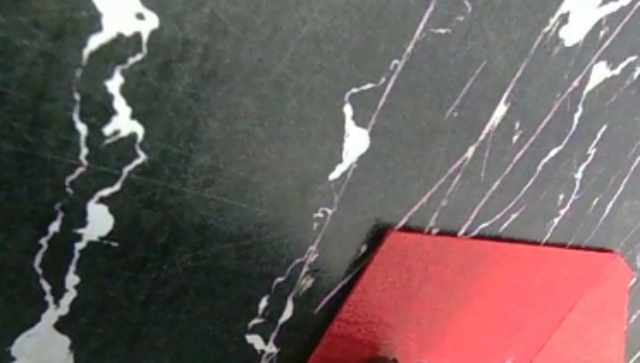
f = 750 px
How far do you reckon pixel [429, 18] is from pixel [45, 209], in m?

0.051

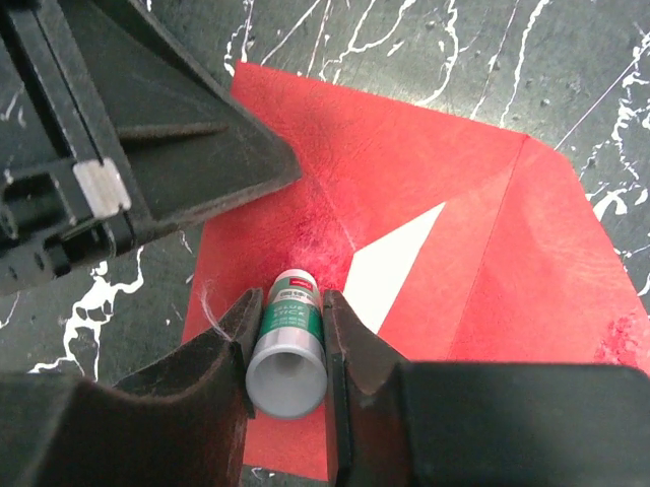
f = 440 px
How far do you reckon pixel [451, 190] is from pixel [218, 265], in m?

0.095

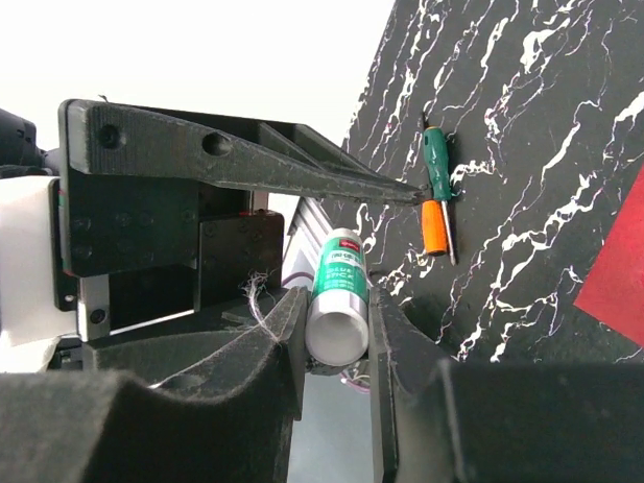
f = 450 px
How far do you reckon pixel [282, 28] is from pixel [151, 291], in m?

0.538

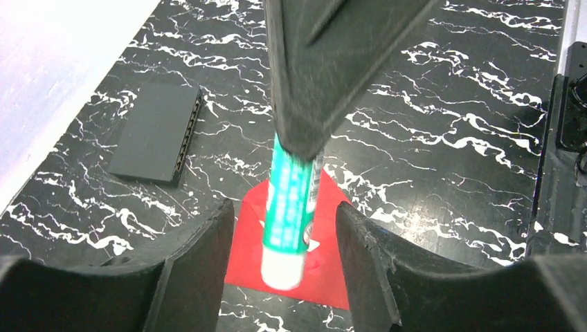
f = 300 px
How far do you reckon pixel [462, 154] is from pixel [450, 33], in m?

0.228

